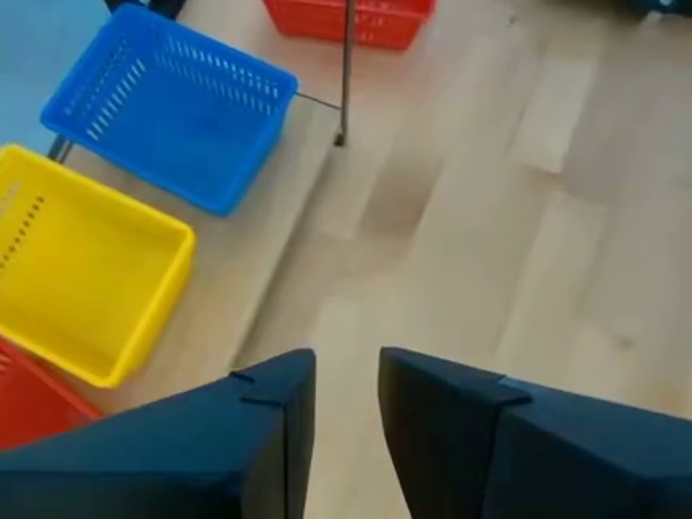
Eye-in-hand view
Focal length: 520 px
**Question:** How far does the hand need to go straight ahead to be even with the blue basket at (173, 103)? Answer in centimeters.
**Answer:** 35.6 centimeters

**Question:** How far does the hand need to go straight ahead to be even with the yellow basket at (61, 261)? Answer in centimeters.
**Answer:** 27.0 centimeters

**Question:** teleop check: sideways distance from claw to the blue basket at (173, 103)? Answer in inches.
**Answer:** 4.5 inches to the left

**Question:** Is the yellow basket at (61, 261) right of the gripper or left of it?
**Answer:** left

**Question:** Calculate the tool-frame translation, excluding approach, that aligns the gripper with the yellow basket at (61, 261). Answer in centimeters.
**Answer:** 18.7 centimeters to the left / 5.5 centimeters down

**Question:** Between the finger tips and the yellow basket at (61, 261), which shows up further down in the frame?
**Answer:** the finger tips

